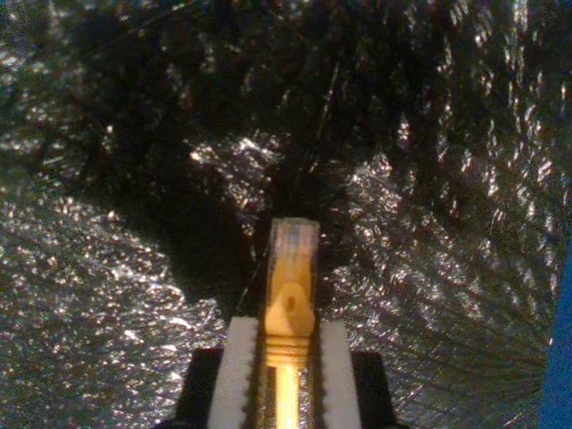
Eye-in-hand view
### Can you estimate how far the black mat at (x=108, y=296) is from the spot at pixel (x=521, y=341) (cm)?
~13.4 cm

### Can you estimate how far the spot at pixel (x=103, y=254) is from the spot at pixel (x=130, y=151) (cm)?
~2.9 cm

### Can you estimate how far the spot at pixel (x=146, y=163) is from the spot at pixel (x=486, y=174) (cm)?
~8.6 cm

### Can you estimate how far the spot at pixel (x=318, y=196) is from the spot at pixel (x=441, y=78) (cm)?
~4.0 cm

### Would the black mat at (x=108, y=296) be more than 19 cm from the camera in this shot?
no

